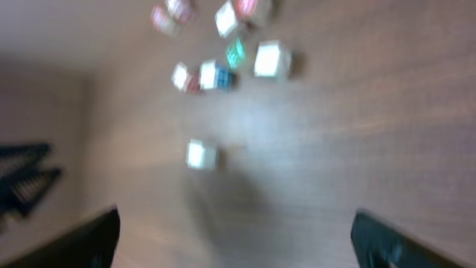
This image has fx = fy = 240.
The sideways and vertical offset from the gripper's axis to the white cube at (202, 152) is 4.8 centimeters to the left and 9.4 centimeters down.
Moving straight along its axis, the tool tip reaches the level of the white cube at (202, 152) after 22.4 centimeters.
